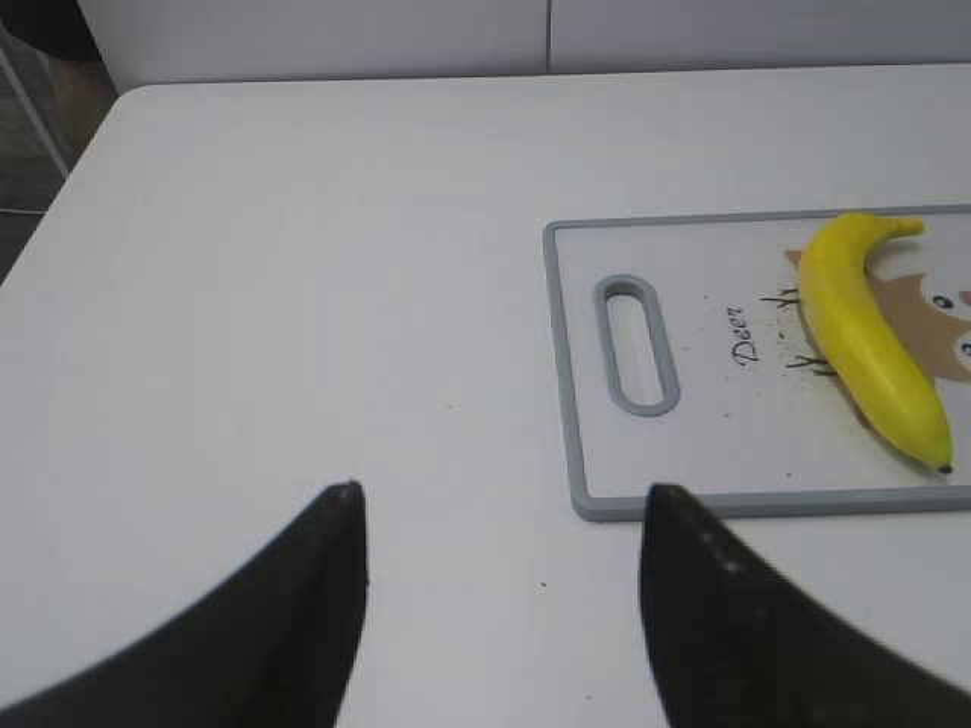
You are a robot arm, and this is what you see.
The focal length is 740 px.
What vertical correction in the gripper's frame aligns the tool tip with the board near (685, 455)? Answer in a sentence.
It's 12.7 centimeters down in the gripper's frame.
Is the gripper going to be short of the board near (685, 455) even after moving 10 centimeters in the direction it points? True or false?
true
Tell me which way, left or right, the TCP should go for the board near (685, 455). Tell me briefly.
Going by the photo, right.
